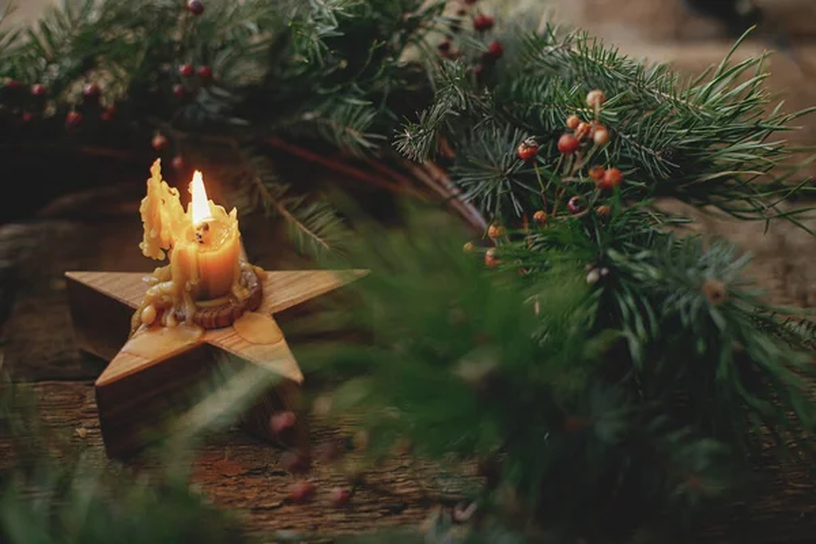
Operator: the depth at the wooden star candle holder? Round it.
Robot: 52 centimeters.
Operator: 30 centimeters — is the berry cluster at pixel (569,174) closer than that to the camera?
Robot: Nope.
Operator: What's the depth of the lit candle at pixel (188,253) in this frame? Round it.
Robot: 52 centimeters.
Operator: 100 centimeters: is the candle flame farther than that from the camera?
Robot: Nope.
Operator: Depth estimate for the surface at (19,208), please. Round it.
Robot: 65 centimeters.
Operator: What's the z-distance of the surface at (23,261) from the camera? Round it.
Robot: 63 centimeters.
